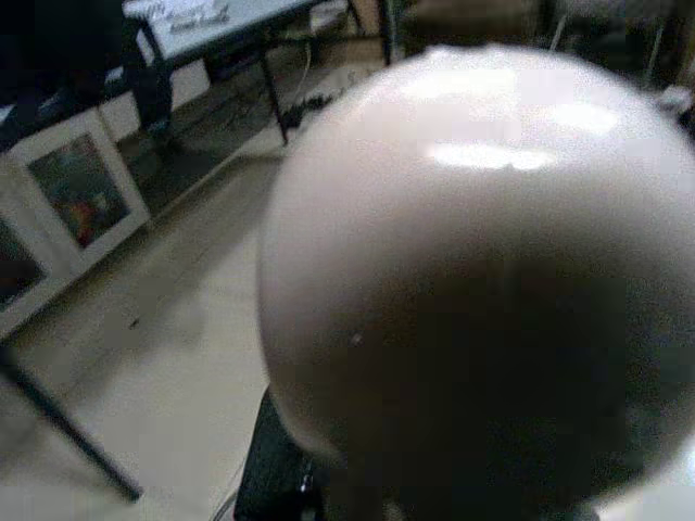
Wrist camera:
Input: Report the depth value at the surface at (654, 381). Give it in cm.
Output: 6.5cm
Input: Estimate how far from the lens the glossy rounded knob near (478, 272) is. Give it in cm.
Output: 5.7cm
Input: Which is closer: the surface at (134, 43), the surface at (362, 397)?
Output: The surface at (362, 397)
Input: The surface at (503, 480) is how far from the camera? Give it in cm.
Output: 6.7cm
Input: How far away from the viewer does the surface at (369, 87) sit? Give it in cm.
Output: 8.7cm
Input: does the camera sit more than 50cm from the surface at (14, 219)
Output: Yes
